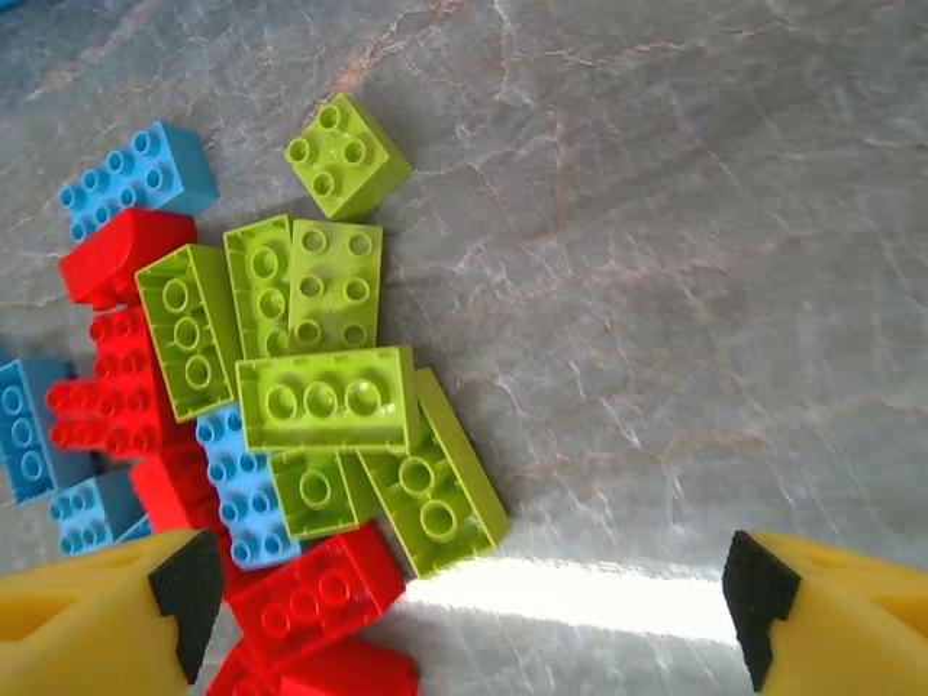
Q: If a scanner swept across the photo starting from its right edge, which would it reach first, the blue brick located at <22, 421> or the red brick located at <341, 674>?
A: the red brick
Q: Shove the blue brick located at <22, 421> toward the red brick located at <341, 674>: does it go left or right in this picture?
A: right
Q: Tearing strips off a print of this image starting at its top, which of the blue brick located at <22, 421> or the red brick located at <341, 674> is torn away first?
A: the blue brick
